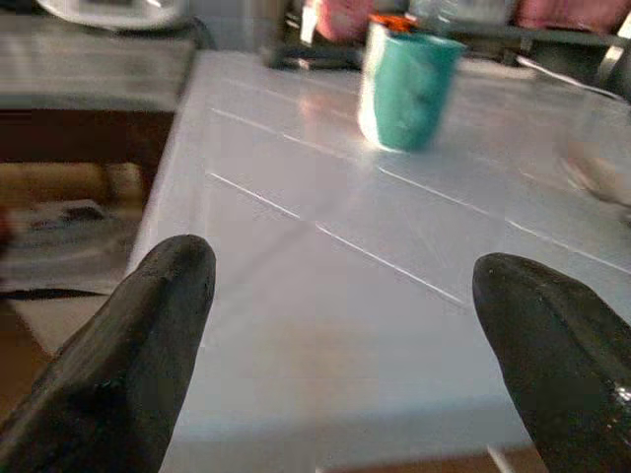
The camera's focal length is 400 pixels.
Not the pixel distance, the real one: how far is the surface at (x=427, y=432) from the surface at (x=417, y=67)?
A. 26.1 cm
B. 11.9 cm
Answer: A.
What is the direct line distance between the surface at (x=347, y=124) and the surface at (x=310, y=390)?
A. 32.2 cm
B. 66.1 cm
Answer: A.
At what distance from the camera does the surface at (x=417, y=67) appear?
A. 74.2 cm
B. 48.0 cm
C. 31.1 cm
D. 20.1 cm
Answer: C.
